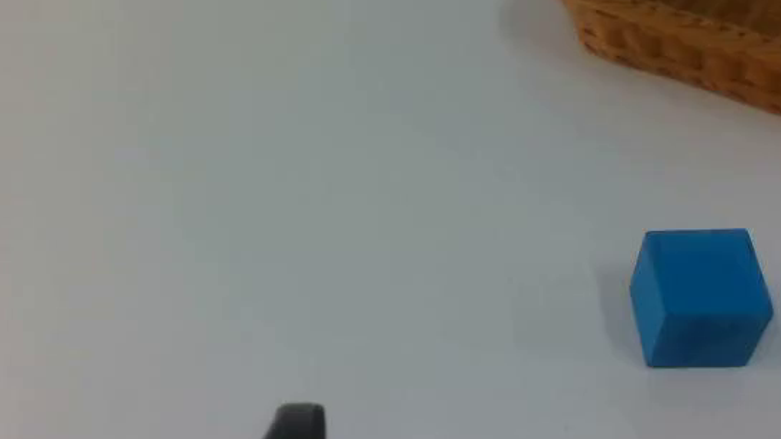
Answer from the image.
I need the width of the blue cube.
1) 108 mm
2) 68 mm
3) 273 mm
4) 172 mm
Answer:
2
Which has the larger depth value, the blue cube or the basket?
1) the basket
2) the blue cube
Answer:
1
